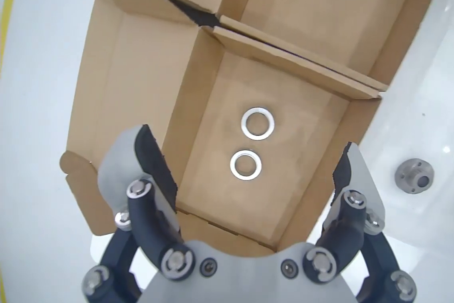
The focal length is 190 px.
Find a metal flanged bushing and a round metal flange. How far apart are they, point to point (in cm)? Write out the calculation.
Metal flanged bushing: pixel (254, 110), depth ≈ 28.4 cm
Round metal flange: pixel (414, 176), depth ≈ 26.7 cm
Difference in the image plane ≈ 25.2 cm
Depth difference = 28.4 - 26.7 = 1.7 cm
Distance = √(difference in the image plane² + depth difference²) = √(25.2² + 1.7²) = 25.3 cm
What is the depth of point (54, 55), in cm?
37.2
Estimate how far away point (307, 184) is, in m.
0.308
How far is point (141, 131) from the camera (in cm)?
9.5
